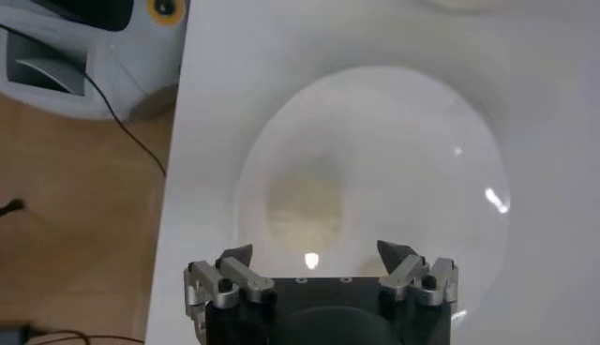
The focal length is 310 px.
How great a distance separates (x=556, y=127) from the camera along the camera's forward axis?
1.311 ft

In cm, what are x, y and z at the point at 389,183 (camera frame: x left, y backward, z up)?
(-9.7, -35.2, -0.8)

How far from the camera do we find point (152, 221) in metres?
1.048

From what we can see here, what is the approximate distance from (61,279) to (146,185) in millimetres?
413

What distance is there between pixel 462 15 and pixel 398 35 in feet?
0.283

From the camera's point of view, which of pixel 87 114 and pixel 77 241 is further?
pixel 77 241

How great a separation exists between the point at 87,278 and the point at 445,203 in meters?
1.149

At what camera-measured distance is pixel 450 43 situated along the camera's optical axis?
364 millimetres

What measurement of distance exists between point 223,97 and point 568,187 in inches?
17.91

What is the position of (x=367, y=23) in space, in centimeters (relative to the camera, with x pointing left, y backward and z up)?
(-7.0, -34.3, 16.8)

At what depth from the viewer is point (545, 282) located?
1.367 ft

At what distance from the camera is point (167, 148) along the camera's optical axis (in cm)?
104.0

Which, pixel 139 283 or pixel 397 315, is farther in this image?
pixel 139 283

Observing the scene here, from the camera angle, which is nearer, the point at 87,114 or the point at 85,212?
the point at 87,114

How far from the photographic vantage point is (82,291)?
1026mm

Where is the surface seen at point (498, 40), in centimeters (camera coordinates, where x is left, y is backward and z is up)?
(-23.7, -37.5, 16.5)

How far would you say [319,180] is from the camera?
0.336m

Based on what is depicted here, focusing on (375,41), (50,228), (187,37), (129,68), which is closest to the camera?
(187,37)

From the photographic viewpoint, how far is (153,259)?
1.058 meters

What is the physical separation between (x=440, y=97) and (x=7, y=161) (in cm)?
124.0

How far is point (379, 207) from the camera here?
35.3 cm

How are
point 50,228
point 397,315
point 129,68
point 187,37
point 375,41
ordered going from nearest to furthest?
1. point 397,315
2. point 187,37
3. point 375,41
4. point 129,68
5. point 50,228

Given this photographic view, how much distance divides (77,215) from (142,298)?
1.149ft
